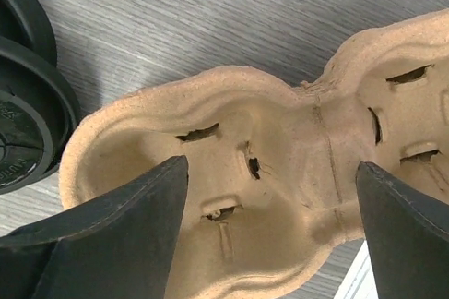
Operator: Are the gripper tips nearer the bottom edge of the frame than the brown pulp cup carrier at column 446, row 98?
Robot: Yes.
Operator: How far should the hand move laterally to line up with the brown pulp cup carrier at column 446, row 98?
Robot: Just about 8.0 centimetres right.
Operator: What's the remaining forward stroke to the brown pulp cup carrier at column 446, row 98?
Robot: Approx. 3.2 centimetres.
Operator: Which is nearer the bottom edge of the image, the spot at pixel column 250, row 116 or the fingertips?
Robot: The fingertips are closer to the bottom edge than the spot at pixel column 250, row 116.
